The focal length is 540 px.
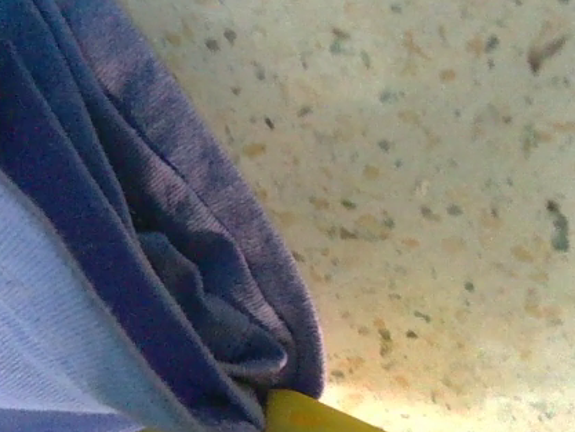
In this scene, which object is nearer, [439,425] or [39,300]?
[39,300]

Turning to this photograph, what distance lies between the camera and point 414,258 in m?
0.086

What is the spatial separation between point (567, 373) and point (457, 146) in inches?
1.59

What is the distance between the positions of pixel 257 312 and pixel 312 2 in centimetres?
5.0

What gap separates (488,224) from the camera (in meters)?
0.081

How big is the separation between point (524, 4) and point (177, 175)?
5.5 centimetres

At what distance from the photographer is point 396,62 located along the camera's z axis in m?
0.076

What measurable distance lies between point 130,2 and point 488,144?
0.058 metres

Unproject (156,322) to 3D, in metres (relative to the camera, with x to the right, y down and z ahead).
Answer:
(-0.021, 0.017, 0.084)

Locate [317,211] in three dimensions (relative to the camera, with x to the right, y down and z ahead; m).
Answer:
(0.005, -0.001, 0.087)

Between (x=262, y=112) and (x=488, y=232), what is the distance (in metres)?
0.038

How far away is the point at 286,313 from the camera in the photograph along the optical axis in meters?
0.093

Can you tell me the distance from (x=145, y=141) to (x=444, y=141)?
0.046 m

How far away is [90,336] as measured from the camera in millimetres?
74

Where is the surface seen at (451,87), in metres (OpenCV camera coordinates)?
(0.022, -0.018, 0.075)

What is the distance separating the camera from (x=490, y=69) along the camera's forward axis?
0.240 feet

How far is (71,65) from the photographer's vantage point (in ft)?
0.275

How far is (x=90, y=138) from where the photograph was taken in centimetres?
8.4

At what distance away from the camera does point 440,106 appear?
0.251ft
